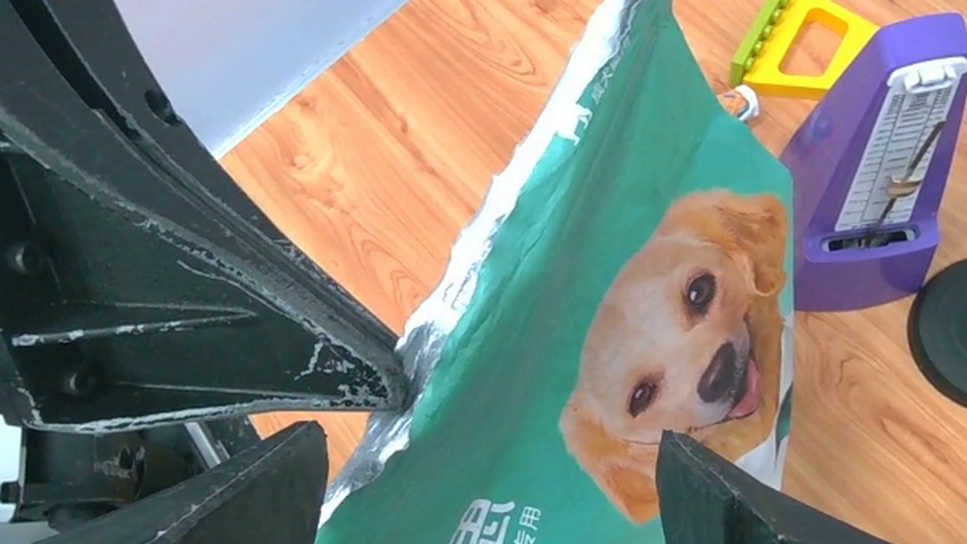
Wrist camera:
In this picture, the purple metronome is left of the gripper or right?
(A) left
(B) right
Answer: B
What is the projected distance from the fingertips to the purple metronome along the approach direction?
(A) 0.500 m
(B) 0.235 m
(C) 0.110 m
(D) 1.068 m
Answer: B
